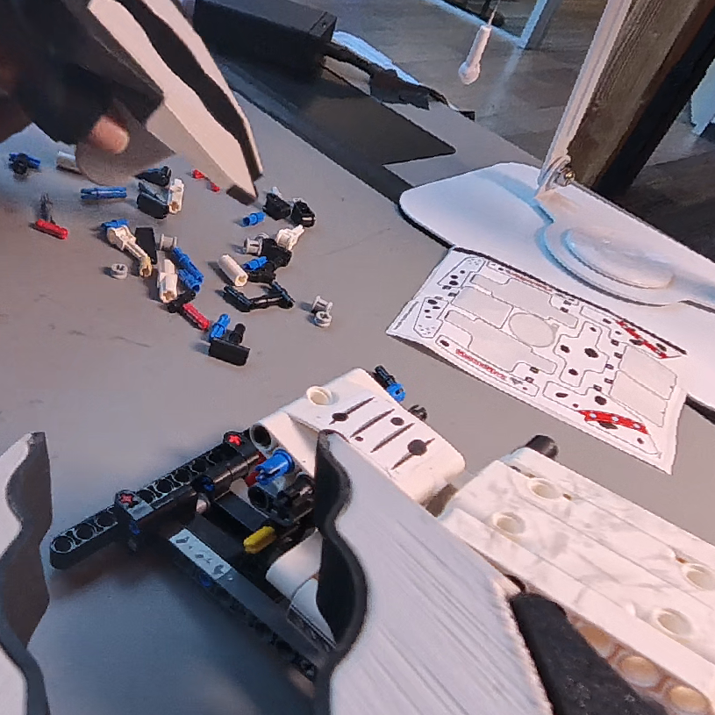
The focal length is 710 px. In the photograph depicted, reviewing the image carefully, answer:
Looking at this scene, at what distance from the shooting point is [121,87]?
11.36 inches

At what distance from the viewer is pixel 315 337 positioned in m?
0.331

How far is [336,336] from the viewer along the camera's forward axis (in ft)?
1.105

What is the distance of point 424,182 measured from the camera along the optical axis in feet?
1.666

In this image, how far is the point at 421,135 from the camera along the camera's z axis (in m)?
0.576

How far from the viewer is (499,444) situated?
0.315 m
